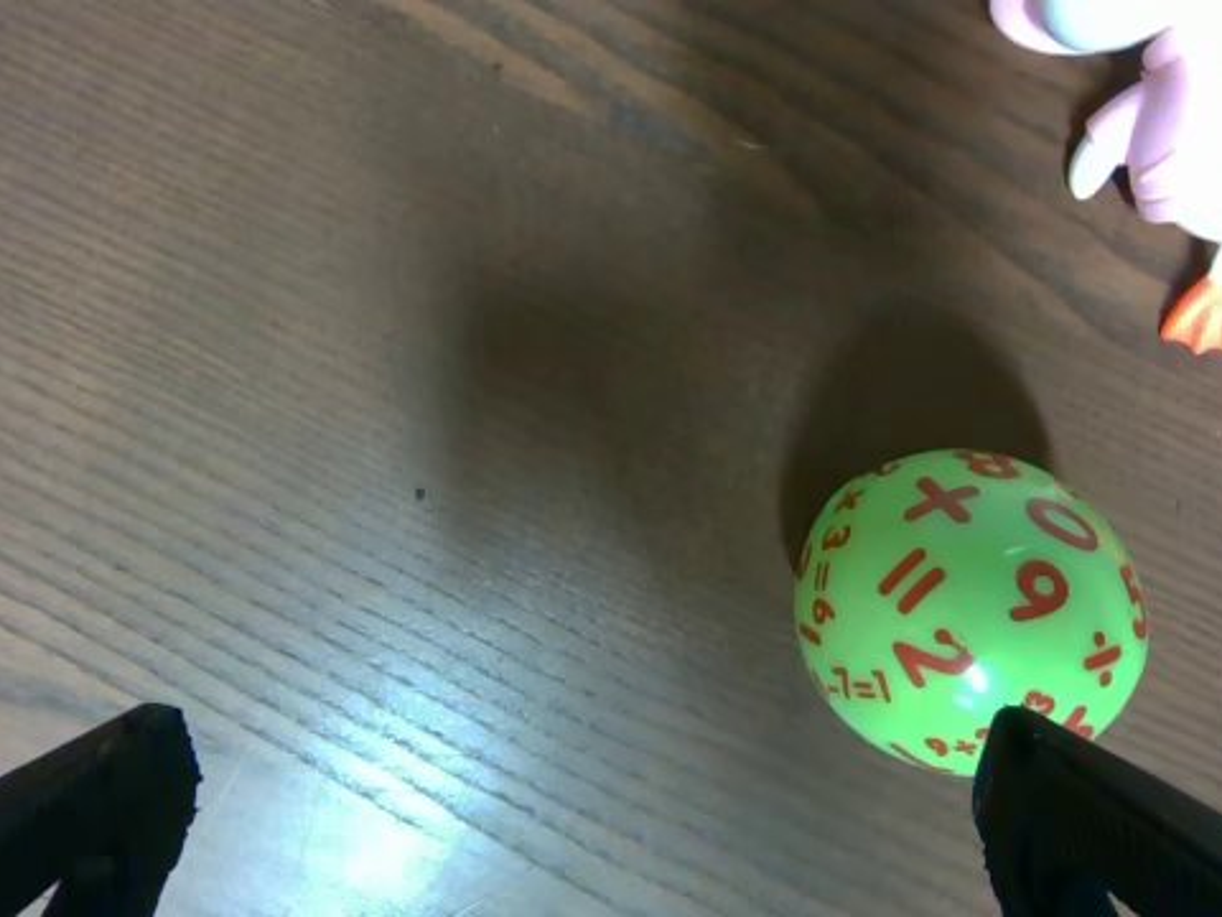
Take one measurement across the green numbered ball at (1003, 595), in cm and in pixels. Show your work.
Real size ≈ 6.1 cm
Edge pixels: (806, 656), (1127, 558)
Size in the image = sqrt((1127 - 806)^2 + (656 - 558)^2) = 336 px
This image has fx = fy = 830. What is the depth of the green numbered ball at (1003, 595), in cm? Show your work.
Distance from the camera = focal length * real size / size in the image = 830 * 6.1 / 336 = 15.1 cm
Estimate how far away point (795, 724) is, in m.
0.207
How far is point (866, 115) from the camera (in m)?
0.208
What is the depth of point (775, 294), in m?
0.208
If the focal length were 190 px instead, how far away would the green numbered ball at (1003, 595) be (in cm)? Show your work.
Distance from the camera = focal length * real size / size in the image = 190 * 6.1 / 336 = 3.4 cm
